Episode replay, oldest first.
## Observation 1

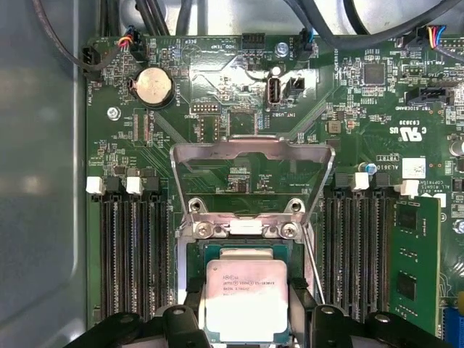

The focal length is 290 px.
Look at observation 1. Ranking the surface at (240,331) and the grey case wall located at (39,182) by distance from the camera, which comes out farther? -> surface at (240,331)
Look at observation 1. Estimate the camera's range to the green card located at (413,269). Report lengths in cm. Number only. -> 13.8
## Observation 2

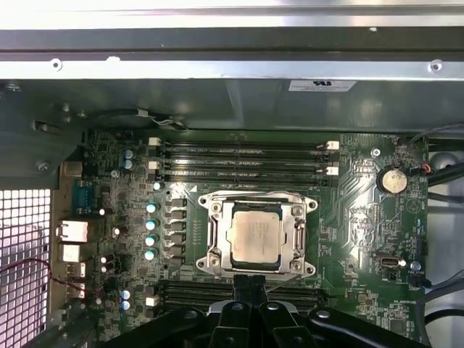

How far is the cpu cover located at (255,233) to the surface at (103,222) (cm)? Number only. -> 13.6
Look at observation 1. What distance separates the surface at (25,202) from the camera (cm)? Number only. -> 11.9
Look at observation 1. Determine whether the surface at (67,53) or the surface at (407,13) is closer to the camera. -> surface at (67,53)
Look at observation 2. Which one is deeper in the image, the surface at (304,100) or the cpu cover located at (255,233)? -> cpu cover located at (255,233)
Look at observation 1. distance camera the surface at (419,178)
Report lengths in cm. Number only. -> 16.0
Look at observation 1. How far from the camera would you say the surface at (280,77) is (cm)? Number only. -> 16.0
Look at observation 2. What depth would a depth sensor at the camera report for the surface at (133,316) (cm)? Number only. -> 25.7
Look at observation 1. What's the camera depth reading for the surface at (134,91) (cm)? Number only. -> 15.6
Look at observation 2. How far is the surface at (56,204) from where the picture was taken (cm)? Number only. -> 23.2
